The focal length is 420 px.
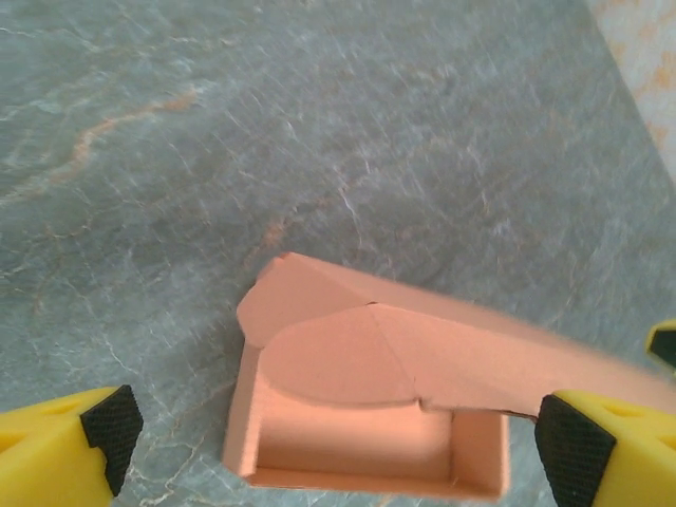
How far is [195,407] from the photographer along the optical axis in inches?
8.24

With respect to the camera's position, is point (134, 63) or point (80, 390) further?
point (134, 63)

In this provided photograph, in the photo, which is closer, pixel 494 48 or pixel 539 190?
pixel 539 190

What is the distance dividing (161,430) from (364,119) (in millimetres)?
249

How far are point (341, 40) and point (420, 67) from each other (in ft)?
0.264

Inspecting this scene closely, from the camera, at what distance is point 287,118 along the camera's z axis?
0.288 m

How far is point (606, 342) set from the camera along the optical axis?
374mm

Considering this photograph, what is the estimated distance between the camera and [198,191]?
243 millimetres

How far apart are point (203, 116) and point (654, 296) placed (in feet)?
1.551

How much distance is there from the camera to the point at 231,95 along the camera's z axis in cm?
27.3

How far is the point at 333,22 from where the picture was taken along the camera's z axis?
0.338 m

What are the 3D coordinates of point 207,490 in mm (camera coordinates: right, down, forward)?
(-61, 115, 201)

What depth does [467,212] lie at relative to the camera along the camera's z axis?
34.1cm

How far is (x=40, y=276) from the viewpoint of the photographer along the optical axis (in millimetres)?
196

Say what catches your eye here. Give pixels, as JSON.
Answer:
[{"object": "paper box", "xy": [370, 360]}]

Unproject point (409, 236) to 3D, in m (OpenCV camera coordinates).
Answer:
(0.056, -0.014, 0.306)

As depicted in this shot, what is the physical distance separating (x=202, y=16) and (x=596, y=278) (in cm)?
40.6

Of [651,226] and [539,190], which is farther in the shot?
[651,226]
